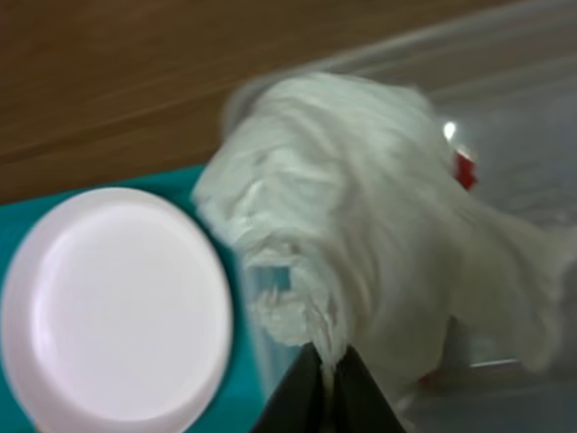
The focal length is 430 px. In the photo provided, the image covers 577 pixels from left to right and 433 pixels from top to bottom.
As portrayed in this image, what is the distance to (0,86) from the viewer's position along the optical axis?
393mm

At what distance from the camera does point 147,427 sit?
1.034 ft

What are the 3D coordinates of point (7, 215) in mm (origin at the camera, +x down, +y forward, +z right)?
(-1, 367, -226)

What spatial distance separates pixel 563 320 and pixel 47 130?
1.350ft

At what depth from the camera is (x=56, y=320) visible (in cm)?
34.9

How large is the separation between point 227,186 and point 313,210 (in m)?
0.028

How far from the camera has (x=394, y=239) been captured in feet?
0.412

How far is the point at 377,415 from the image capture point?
6.3cm

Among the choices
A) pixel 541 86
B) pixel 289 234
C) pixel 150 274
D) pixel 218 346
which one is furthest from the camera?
pixel 150 274

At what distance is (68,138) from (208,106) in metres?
0.127

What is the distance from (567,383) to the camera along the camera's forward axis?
24.3 centimetres

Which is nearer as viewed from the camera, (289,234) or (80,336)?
(289,234)

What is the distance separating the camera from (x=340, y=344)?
9.4 centimetres

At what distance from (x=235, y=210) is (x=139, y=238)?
0.734 ft

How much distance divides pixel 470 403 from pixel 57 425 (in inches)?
11.34

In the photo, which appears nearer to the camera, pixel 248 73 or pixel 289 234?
pixel 289 234

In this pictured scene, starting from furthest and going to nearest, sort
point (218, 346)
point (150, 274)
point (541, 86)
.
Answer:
point (150, 274), point (218, 346), point (541, 86)

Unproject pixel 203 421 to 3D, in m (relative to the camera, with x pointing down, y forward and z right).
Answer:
(0.146, 0.313, -0.059)

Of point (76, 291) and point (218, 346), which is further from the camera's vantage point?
point (76, 291)

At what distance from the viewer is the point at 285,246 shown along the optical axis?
0.406 feet

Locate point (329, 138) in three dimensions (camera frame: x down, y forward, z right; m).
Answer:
(-0.023, 0.126, 0.012)

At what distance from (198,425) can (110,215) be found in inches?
6.55

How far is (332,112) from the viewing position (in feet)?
0.417
